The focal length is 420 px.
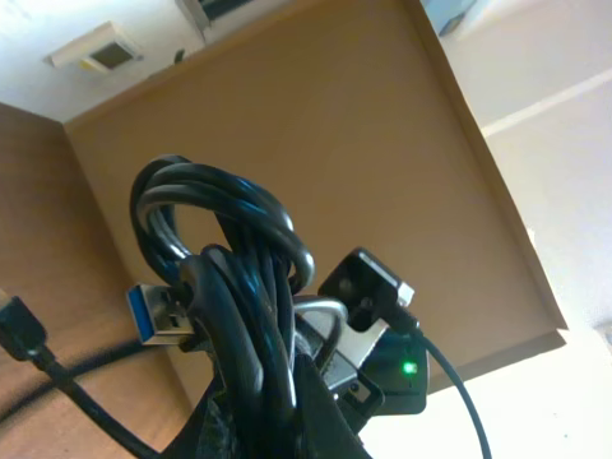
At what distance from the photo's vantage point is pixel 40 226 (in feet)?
2.186

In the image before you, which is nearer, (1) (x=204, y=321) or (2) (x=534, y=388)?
(1) (x=204, y=321)

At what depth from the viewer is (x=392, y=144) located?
874mm

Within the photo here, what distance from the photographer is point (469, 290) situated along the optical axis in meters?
0.872

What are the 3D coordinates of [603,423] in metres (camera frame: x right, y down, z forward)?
(1.664, 1.091, 2.415)

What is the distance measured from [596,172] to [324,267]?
2.094 meters

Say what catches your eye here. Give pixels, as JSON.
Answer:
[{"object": "blue tongue", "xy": [156, 313]}]

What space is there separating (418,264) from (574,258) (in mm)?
1920

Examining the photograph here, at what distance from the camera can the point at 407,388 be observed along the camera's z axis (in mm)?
339

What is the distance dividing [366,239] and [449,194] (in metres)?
0.190

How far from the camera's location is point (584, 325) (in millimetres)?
2382

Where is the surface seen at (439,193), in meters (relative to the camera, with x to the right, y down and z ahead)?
(0.272, -0.074, 0.869)

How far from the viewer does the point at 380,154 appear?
2.875 feet

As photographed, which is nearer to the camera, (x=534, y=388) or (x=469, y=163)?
(x=469, y=163)

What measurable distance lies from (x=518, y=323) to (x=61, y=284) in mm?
866

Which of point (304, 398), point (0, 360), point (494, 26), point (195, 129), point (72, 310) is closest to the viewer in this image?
point (304, 398)

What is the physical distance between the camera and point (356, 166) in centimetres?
88.1

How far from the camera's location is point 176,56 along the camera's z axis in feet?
2.857
